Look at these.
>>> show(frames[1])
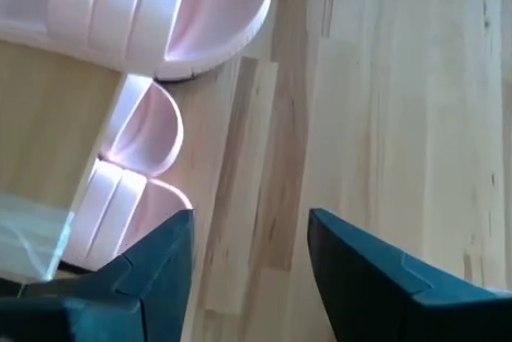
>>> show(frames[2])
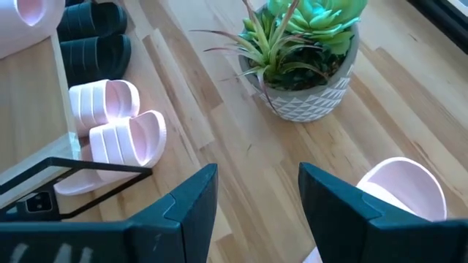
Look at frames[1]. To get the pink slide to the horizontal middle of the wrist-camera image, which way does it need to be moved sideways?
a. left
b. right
b.
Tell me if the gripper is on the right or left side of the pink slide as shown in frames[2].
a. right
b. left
b.
